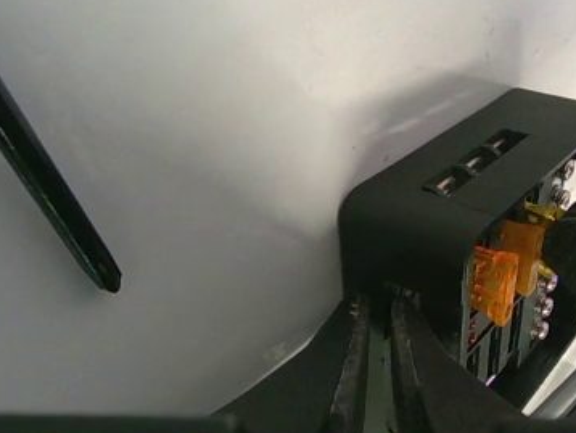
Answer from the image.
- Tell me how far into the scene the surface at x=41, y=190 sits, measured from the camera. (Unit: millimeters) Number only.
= 82
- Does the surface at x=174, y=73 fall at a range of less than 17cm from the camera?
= Yes
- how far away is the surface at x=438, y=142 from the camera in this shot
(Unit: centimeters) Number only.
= 15.2
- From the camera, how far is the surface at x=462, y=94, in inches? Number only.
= 6.3
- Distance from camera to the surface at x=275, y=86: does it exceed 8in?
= No
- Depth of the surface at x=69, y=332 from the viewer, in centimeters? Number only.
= 9.7
